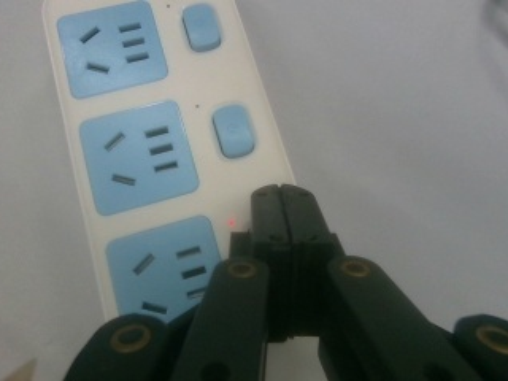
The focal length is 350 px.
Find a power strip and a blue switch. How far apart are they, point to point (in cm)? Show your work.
Power strip: pixel (175, 142), depth ≈ 11.6 cm
Blue switch: pixel (200, 24), depth ≈ 12.4 cm
Gap in the image plane ≈ 4.4 cm
Depth gap = 12.4 - 11.6 = 0.8 cm
Distance = sqrt(gap in the image plane^2 + depth gap^2) = sqrt(4.4^2 + 0.8^2) = 4.5 cm
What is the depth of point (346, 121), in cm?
15.4
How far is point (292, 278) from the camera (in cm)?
7.8
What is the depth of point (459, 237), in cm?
14.7
